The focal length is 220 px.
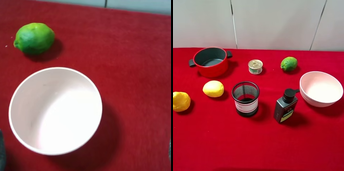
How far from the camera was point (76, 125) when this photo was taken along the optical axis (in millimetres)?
395

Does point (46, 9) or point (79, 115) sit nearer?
point (79, 115)

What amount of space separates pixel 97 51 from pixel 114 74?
6.8cm

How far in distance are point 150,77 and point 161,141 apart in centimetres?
13.2

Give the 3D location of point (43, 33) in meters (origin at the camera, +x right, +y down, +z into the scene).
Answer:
(-0.083, -0.103, 0.431)

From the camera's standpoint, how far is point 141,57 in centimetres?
47.7

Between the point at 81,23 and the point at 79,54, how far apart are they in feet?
0.301

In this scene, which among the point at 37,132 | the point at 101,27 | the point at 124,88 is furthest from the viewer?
the point at 101,27

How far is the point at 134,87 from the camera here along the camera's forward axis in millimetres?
444

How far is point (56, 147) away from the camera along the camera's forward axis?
0.369 metres

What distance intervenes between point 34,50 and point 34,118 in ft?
0.460

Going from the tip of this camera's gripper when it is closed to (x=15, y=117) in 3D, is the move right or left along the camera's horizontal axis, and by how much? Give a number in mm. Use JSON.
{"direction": "left", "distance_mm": 112}

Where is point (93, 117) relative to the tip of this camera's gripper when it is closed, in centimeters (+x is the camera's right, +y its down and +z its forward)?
(1.2, 2.4, 25.0)

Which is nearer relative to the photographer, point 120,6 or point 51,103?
point 51,103

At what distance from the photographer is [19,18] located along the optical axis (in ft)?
1.709

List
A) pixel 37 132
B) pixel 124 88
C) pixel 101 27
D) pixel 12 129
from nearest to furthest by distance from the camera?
pixel 12 129
pixel 37 132
pixel 124 88
pixel 101 27

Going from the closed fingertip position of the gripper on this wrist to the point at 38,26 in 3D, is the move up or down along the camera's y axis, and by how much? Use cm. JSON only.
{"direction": "up", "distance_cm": 14.7}

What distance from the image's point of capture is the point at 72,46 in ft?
1.595

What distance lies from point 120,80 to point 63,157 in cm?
18.9

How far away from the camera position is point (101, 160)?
1.241 ft

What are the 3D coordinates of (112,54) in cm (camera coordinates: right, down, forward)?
(6.0, -6.8, 47.8)

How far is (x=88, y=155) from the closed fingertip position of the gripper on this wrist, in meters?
0.277

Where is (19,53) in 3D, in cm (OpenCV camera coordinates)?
(-14.4, -7.1, 47.5)

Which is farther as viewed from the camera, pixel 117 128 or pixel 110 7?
pixel 110 7

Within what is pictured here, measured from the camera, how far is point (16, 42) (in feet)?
1.437

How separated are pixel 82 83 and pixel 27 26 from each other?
0.524 ft

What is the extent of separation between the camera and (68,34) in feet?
1.645
